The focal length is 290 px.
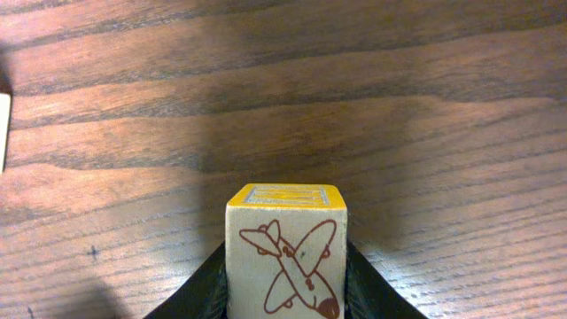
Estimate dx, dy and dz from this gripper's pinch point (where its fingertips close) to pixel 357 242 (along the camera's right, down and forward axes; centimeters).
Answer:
(2.6, -0.6, 0.2)

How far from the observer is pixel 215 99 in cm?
9.8

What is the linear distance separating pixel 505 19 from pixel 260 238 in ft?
0.322

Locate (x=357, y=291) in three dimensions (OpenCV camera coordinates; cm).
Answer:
(1.8, 3.1, 6.6)

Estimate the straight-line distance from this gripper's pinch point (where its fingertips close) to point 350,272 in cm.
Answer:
2.9

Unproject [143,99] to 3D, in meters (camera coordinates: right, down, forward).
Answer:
(-0.048, -0.021, 0.100)

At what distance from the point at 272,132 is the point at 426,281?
0.237ft

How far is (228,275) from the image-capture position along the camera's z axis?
0.074 meters

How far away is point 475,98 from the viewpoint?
0.090 meters

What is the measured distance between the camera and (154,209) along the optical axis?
0.339 feet

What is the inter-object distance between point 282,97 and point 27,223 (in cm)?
10.8

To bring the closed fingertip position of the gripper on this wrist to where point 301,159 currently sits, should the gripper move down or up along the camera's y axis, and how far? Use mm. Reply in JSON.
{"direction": "up", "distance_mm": 34}

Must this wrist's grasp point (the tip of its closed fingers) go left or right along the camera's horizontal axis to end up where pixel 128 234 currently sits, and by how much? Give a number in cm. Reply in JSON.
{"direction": "left", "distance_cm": 5.6}

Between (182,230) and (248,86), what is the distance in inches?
2.21

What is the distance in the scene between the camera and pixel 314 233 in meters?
0.073

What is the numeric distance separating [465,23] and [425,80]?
0.021 meters

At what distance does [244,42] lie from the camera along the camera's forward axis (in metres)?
0.095

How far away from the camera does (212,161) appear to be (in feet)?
0.328

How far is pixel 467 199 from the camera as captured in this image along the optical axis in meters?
0.093

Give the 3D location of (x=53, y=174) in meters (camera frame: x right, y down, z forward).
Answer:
(-0.085, 0.006, 0.106)

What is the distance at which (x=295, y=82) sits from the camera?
9.5 cm

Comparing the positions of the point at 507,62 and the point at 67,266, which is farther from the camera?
the point at 67,266
